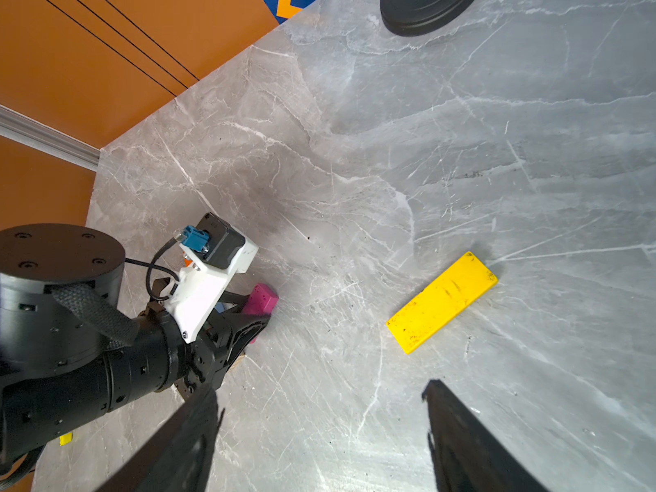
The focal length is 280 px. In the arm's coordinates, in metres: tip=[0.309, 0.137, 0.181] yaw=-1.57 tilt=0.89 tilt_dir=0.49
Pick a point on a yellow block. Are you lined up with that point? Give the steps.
Yellow block: at (468, 279)
Where the gripper would land if it went straight down: (423, 358)
Gap right in the image ≈ 0.042 m
Gap up in the image ≈ 0.057 m
Image right, in the arm's axes = (cos(yaw), sin(yaw)) = (cos(-1.57), sin(-1.57)) = (0.001, -1.000)
Image up, in the arm's axes = (-sin(yaw), cos(yaw)) = (1.000, 0.001)
Move = gap right × image right + gap up × image up = 0.042 × (0.001, -1.000) + 0.057 × (1.000, 0.001) = (0.057, -0.042) m
Goal = tip + move = (0.309, 0.137) + (0.057, -0.042) = (0.366, 0.095) m
Distance to move = √(0.057² + (-0.042)²) = 0.071 m
Lined up (within 0.02 m)? 0.071 ≥ 0.02, so no
